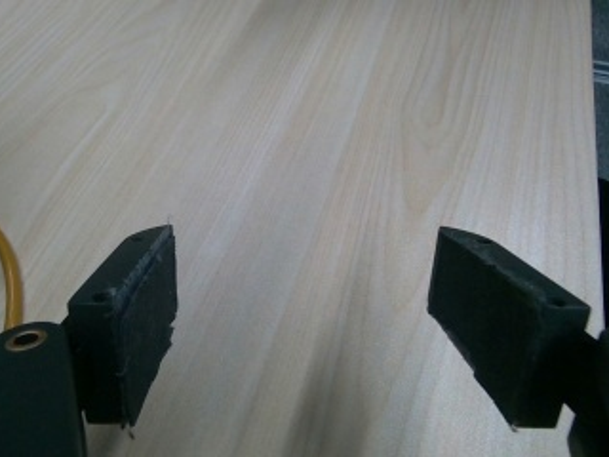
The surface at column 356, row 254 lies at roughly 16.4 centimeters from the camera.
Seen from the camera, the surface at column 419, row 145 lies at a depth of 19.4 centimeters.
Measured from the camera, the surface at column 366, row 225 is 17.1 centimeters away.
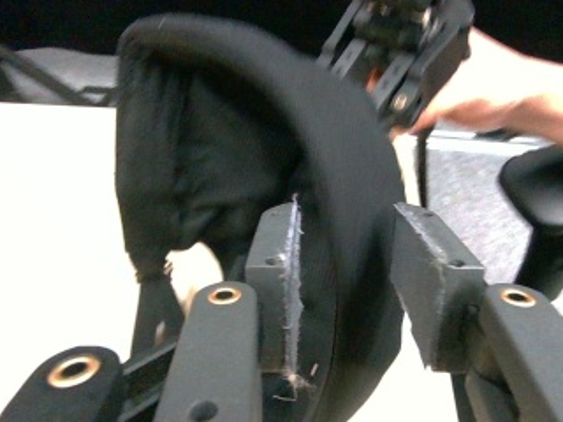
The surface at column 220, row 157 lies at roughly 20.3 centimeters from the camera.
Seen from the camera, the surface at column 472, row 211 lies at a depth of 117.3 centimeters.
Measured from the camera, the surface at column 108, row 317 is 28.6 centimeters away.
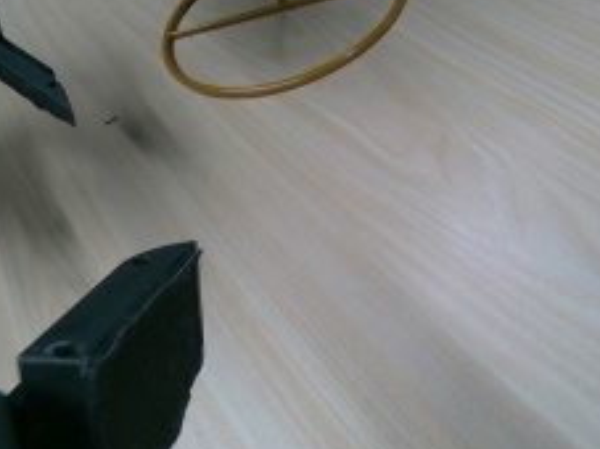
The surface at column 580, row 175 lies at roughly 22.2 centimeters from the camera.
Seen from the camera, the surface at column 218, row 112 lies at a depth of 32.2 centimeters.
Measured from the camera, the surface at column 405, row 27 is 31.0 centimeters away.
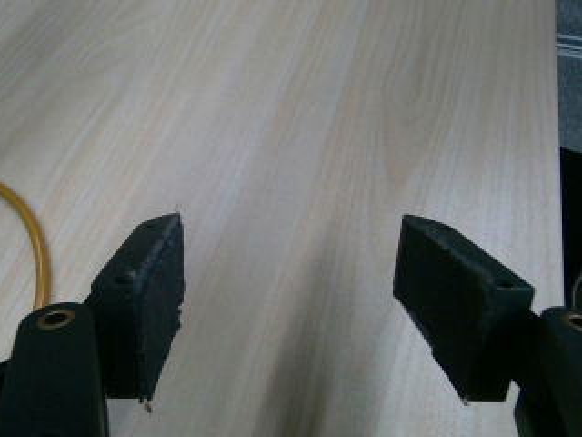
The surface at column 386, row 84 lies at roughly 21.8 centimeters from the camera.
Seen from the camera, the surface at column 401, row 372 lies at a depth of 14.7 centimeters.
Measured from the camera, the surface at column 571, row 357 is 6.2 centimeters away.
